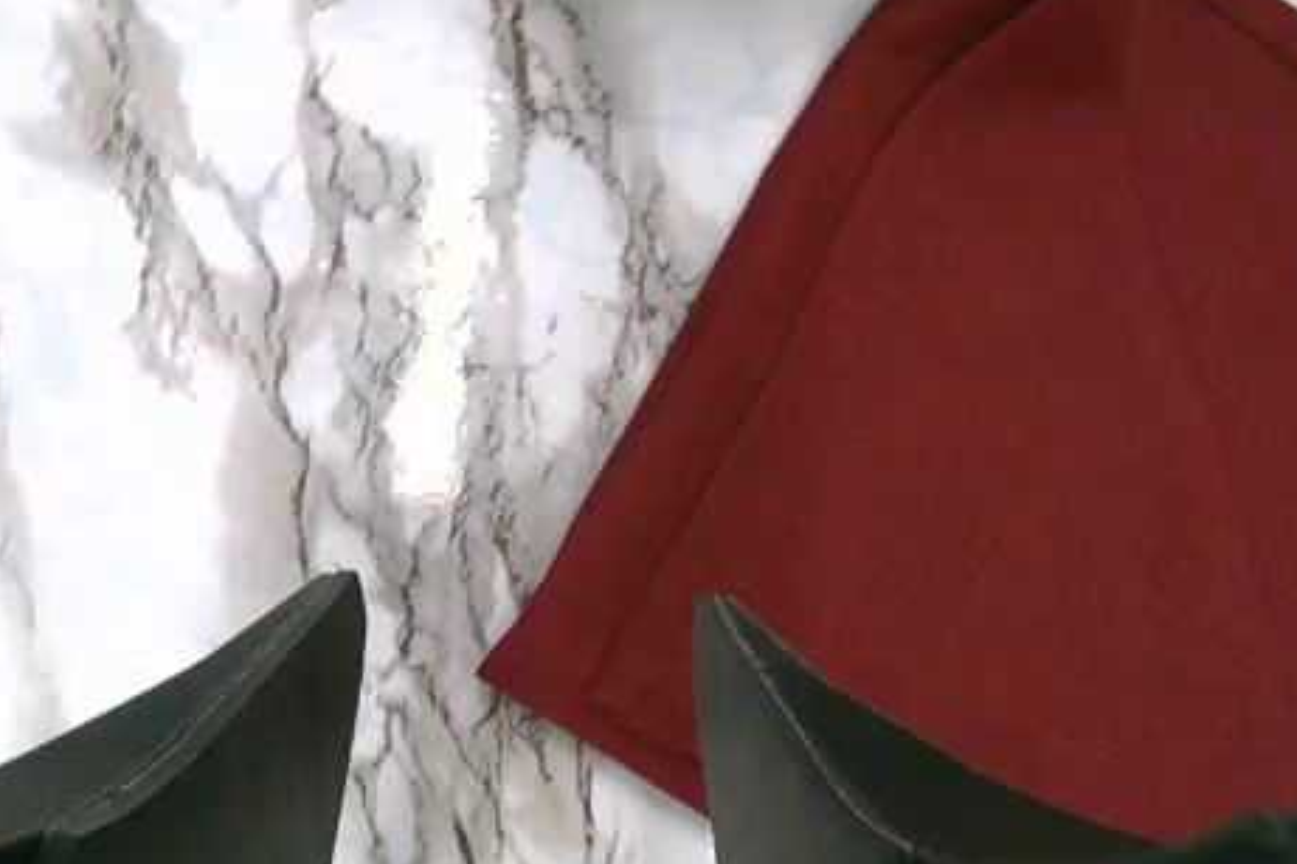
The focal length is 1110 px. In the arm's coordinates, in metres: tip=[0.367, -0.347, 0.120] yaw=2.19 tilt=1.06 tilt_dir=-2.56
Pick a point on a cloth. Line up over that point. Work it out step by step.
Cloth: at (1048, 406)
Going straight down, the gripper lands at: (513, 649)
Gap right in the image ≈ 0.125 m
Gap up in the image ≈ 0.055 m
Image right, in the arm's axes = (cos(yaw), sin(yaw)) = (cos(2.19), sin(2.19)) = (-0.580, 0.814)
Image up, in the arm's axes = (-sin(yaw), cos(yaw)) = (-0.814, -0.580)
Move = gap right × image right + gap up × image up = 0.125 × (-0.580, 0.814) + 0.055 × (-0.814, -0.580) = (-0.117, 0.070) m
New position = tip + move = (0.367, -0.347) + (-0.117, 0.070) = (0.250, -0.277) m
Length of the move = √((-0.117)² + 0.070²) = 0.136 m
Already lined up (within 0.02 m)? 0.136 ≥ 0.02, so no
